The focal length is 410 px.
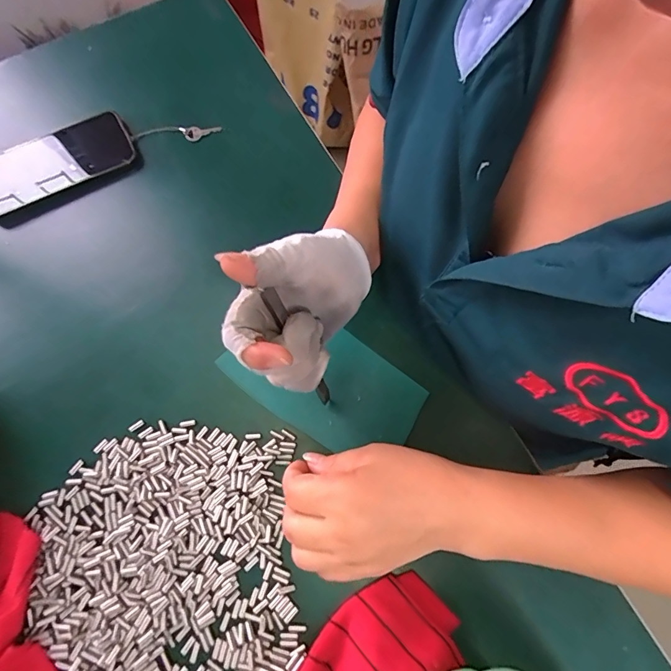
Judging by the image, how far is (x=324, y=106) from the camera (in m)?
1.121

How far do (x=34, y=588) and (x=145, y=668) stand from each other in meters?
0.104

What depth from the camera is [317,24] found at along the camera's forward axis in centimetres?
105.8

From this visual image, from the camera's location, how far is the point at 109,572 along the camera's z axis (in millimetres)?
321

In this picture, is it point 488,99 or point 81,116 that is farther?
point 81,116

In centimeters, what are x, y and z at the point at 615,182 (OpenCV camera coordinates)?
(11.4, -6.3, 16.6)

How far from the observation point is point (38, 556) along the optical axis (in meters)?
0.320

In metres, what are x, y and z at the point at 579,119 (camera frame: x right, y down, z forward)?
(0.103, -0.091, 0.172)

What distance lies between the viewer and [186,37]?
0.493 metres

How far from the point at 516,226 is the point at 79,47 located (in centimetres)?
56.8

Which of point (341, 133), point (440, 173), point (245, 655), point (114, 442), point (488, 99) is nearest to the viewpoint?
point (488, 99)

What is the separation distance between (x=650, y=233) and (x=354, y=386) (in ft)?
0.821

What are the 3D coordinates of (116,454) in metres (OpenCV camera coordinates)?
(-0.186, 0.101, 0.347)

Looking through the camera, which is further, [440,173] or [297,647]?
[297,647]

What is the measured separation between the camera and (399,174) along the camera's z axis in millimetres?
292

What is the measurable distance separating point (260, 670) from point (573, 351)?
1.026ft

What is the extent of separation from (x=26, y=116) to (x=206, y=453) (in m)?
0.427

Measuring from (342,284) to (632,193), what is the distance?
0.584 feet

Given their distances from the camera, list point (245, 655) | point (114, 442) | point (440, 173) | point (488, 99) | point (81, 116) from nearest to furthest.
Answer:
point (488, 99), point (440, 173), point (245, 655), point (114, 442), point (81, 116)

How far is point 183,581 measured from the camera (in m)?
0.322

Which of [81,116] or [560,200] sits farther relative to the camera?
[81,116]

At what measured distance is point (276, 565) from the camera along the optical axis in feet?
1.063

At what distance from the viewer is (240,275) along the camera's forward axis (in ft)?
0.790
